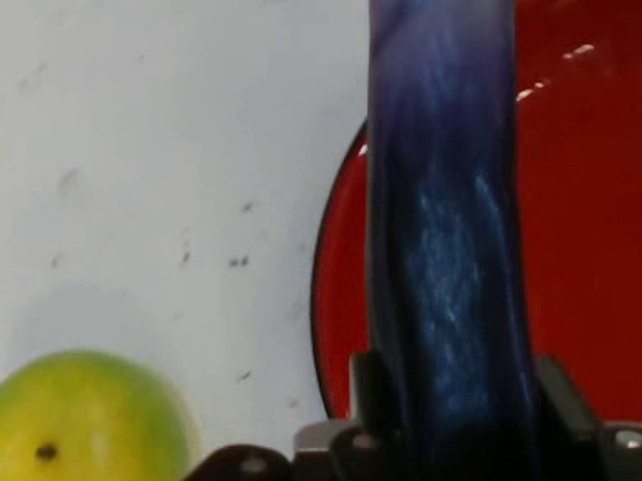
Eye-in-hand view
Q1. Camera-to-yellow-green apple seen at (76, 453) range?
A1. Its depth is about 360 mm.

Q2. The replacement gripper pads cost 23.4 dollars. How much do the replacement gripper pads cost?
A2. 23.4 dollars

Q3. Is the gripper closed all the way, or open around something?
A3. Open around something

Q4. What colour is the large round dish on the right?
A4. Red

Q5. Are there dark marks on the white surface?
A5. Yes

Q6. What's the straight distance from the point at (328, 336) over to the yellow-green apple seen at (76, 453)?
A6. Straight line: 100 mm.

Q7. Give the depth of the purple eggplant seen at (445, 189) relative to the camera.
A7. The camera is 155 mm from the purple eggplant seen at (445, 189).

